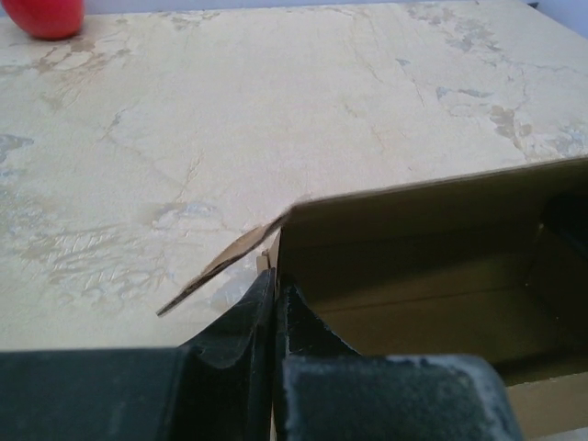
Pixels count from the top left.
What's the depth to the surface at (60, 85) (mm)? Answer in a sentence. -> In this image, the depth of the surface at (60, 85) is roughly 346 millimetres.
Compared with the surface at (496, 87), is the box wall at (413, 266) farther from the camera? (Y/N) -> N
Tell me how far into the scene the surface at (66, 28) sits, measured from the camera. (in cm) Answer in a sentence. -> From where the picture was taken, the surface at (66, 28) is about 39 centimetres away.
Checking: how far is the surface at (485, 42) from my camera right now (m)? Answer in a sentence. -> The depth of the surface at (485, 42) is 0.50 metres.
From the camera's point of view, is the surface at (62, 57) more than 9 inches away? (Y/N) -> Y
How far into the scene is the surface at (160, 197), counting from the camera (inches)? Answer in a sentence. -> Seen from the camera, the surface at (160, 197) lies at a depth of 11 inches.
